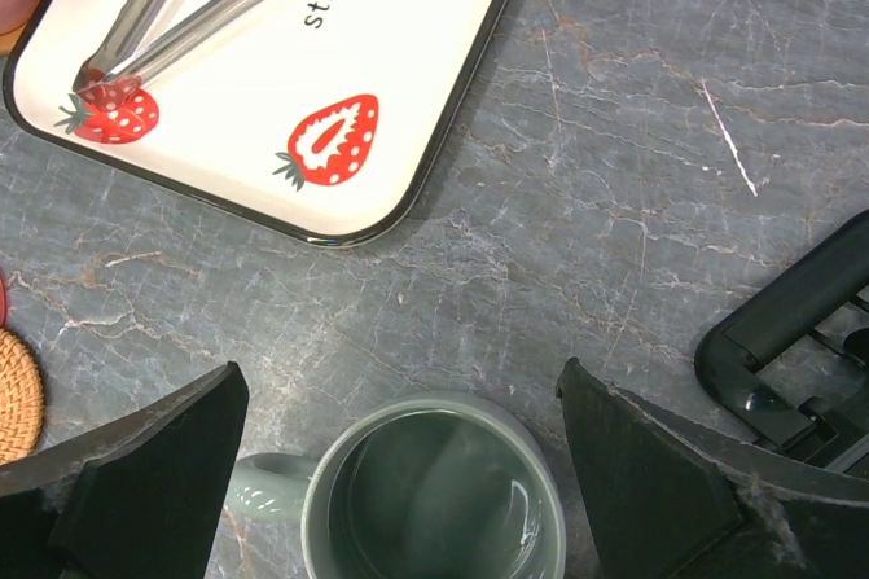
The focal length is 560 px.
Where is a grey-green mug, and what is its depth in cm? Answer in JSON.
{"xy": [439, 512], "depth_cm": 26.5}
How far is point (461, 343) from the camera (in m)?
0.284
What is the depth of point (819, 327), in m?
0.258
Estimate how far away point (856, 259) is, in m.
0.247
